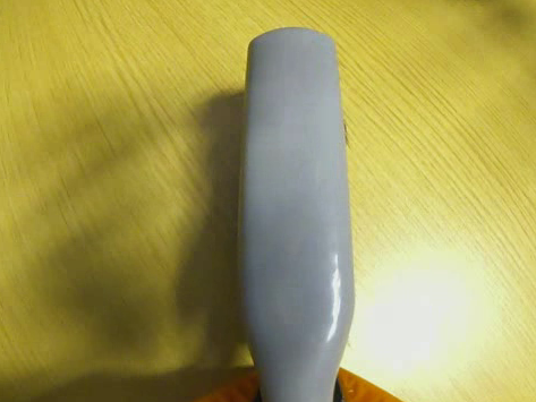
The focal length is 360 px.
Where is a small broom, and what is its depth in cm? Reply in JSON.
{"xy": [295, 229], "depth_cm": 11.0}
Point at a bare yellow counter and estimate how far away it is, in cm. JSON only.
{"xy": [31, 172], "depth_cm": 16.1}
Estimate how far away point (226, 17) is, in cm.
21.5
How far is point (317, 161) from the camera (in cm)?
11.6
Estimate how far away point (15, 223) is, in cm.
15.1
